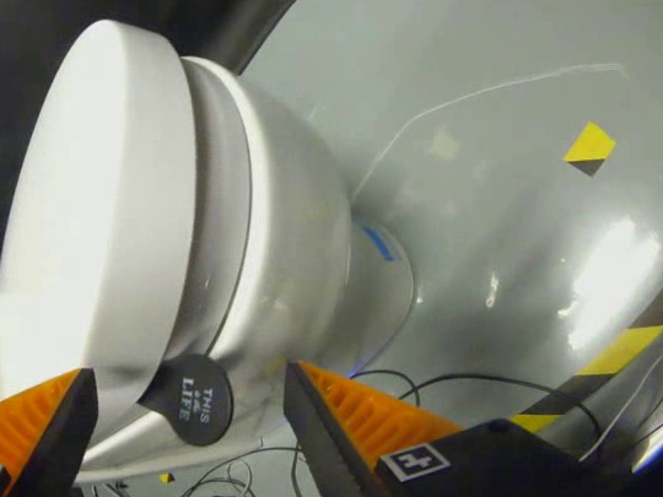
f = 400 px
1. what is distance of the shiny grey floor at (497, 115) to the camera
491 millimeters.
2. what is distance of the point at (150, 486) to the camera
722 millimeters.
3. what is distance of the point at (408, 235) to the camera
545 millimeters.
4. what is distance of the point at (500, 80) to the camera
510 millimeters.
